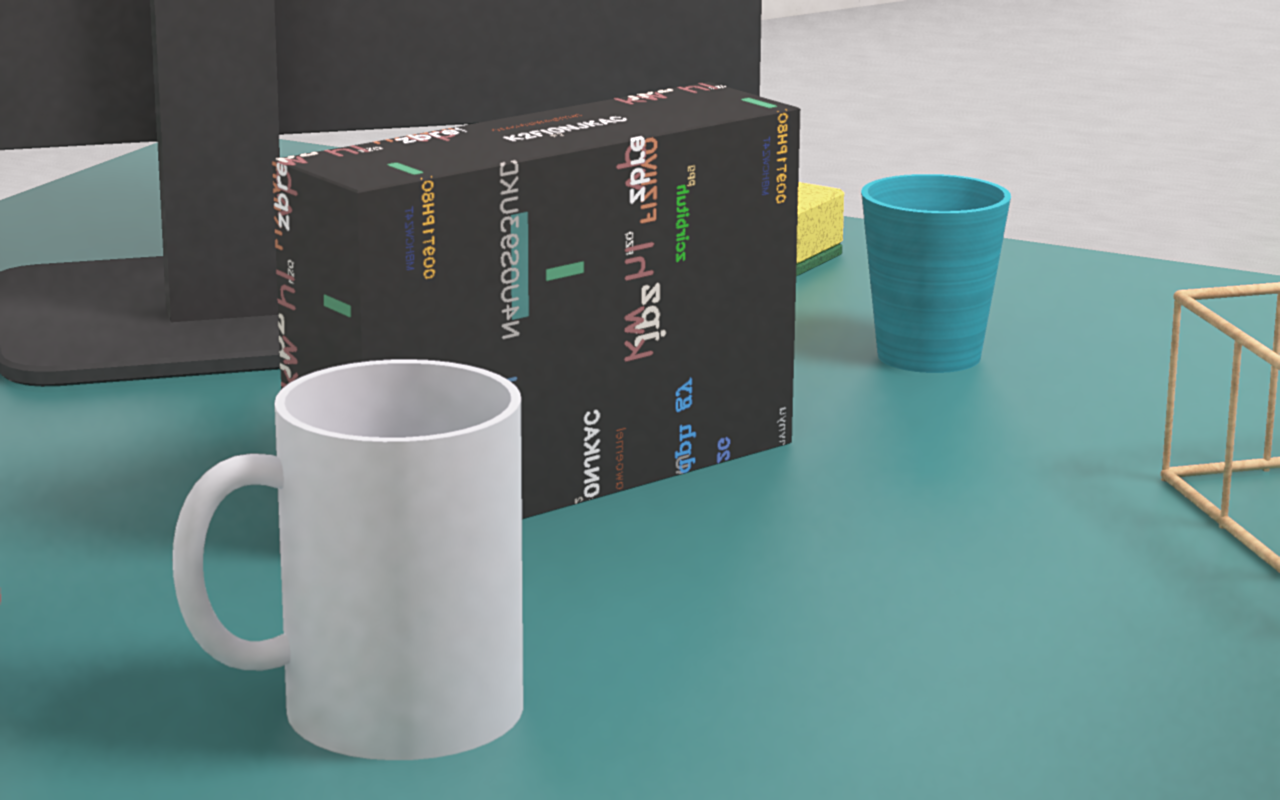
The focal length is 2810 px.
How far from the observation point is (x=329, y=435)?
2.951 ft

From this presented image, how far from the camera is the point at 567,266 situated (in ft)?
3.653

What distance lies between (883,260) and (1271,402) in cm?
20.3

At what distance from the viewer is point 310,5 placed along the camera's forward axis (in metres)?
1.338

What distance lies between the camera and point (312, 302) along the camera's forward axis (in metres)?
1.082

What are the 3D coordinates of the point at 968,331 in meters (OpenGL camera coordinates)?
(0.153, 0.032, -1.307)

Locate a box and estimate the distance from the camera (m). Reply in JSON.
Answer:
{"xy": [567, 276], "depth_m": 1.115}

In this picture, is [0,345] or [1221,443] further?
[0,345]

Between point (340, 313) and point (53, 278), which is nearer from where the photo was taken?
point (340, 313)

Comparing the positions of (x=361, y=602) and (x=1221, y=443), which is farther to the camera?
(x=1221, y=443)

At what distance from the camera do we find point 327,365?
3.553ft

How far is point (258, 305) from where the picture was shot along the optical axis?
135.2cm

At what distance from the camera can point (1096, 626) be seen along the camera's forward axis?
1039 mm

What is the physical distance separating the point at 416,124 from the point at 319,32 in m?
0.066

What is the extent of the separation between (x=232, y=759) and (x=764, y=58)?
4.116m

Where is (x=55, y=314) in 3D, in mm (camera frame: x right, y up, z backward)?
(-281, 41, -1354)

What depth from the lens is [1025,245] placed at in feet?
4.963

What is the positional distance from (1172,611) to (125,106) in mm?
567

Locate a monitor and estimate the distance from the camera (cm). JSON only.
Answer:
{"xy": [263, 90], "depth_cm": 131.8}
